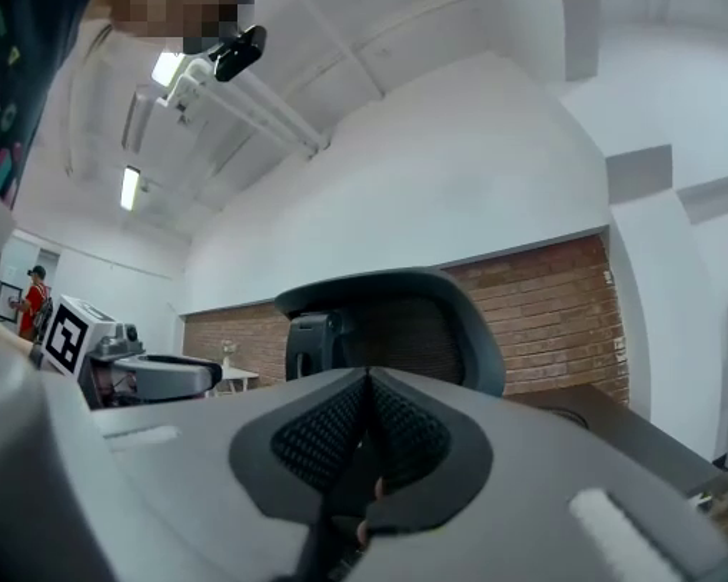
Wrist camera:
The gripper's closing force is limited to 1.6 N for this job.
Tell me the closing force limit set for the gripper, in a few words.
1.6 N

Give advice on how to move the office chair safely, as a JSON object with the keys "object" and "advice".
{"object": "office chair", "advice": "Hold the frame of the backrest firmly and push slowly, without pulling on the mesh."}

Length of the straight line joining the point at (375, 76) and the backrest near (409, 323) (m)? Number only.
2.11

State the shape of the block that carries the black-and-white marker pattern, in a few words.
Cube-like, with flat square faces.

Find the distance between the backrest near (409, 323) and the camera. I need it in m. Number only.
0.23

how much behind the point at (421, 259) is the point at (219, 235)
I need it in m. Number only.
1.75

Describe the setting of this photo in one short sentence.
It is an indoor room with high white walls and a section of exposed brick.

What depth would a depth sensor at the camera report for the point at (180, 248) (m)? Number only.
3.58

